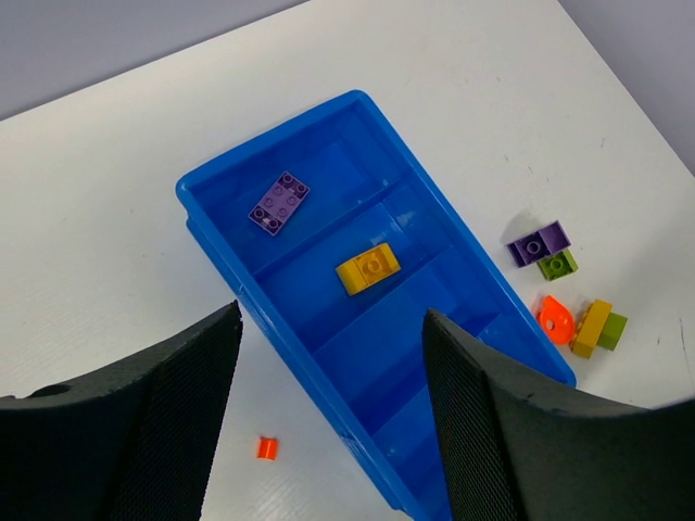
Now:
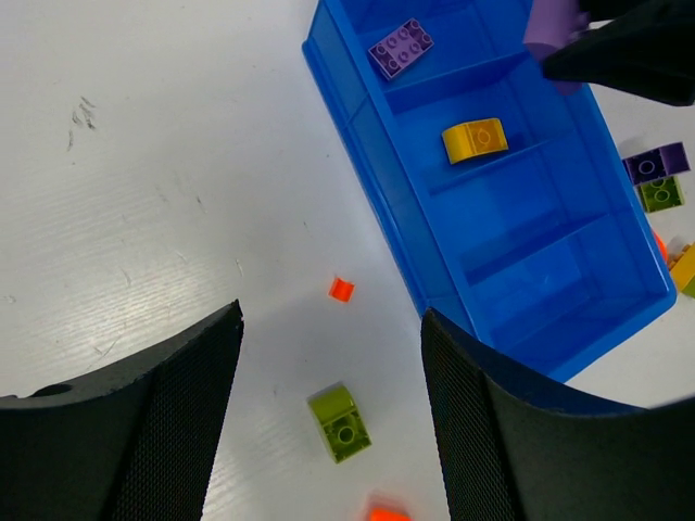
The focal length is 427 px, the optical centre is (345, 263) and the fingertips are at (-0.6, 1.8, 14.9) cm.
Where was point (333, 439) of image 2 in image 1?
out of view
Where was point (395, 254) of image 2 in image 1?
[313, 397]
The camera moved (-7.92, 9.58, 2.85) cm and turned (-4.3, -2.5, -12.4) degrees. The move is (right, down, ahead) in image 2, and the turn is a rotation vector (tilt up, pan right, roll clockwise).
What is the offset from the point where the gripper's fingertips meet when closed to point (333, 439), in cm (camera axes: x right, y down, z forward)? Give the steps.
Same point in image 1: out of view, so can't triangulate
Estimated depth ≈ 32.6 cm
Right of the camera ≈ -0.9 cm
Down from the camera ≈ 13.6 cm
From the fingertips = (right, down, depth) − fingertips = (-0.9, 13.6, 32.6) − (-0.6, 1.8, 14.9) = (-0.3, 11.8, 17.7) cm
Between the fingers? no
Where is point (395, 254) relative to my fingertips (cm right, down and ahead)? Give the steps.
Same point in image 1: (313, 397)
Lens distortion: small
Without the rotation = (313, 397) rotated by (4.3, 2.5, 12.4) degrees = (308, 355)
Parallax in y = 355 − 254 = 101 px
Pixels from centre = 355 − 263 = 92 px
Depth = (focal length × move down − pixels from centre × move ahead) ÷ parallax = (427 × 9.58 − 92 × 2.85) ÷ 101 = (4090.66 − 262.2) ÷ 101 = 3828.46 ÷ 101 = 37.9 cm
Right of the camera = (x − centre x) × depth ÷ focal length = (395 − 345) × 37.9 ÷ 427 = 4.4 cm
Down from the camera = (y − centre y) × depth ÷ focal length = (254 − 263) × 37.9 ÷ 427 = -0.8 cm
From the fingertips = (right, down, depth) − fingertips = (4.4, -0.8, 37.9) − (-0.6, 1.8, 14.9) = (5.0, -2.6, 23.0) cm
Between the fingers? no
